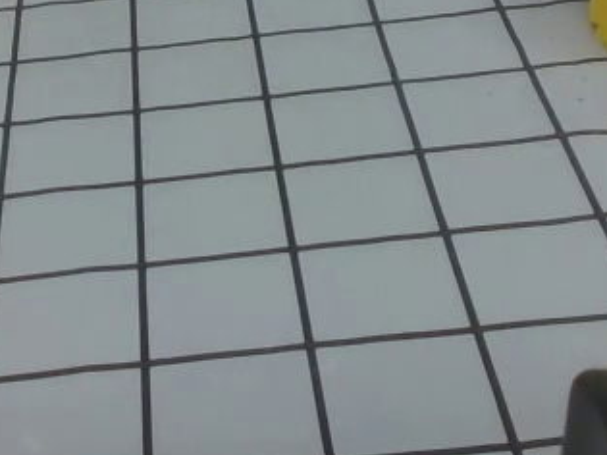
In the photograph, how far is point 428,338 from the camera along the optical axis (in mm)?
377

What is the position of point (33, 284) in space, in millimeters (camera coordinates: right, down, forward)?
(-92, 20, 398)

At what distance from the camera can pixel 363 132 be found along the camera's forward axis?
0.455 m

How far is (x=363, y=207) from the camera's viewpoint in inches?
16.68

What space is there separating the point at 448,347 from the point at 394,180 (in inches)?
3.22

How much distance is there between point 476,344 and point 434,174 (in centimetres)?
8.2

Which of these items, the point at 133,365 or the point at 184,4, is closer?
the point at 133,365

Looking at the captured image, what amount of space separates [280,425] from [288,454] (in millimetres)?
11

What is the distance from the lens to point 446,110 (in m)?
0.464

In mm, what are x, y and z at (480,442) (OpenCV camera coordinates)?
(50, 61, 348)

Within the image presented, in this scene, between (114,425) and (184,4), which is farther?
(184,4)

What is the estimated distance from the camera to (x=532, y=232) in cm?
41.1

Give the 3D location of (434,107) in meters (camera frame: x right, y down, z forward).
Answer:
(0.051, -0.048, 0.465)

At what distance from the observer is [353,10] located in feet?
1.704

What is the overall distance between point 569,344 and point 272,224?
108 millimetres

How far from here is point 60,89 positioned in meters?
0.483

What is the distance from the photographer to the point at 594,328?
1.244 feet

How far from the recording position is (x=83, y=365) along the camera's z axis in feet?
1.216

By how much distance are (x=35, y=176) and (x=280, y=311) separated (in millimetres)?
119

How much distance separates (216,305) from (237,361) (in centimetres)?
2.6
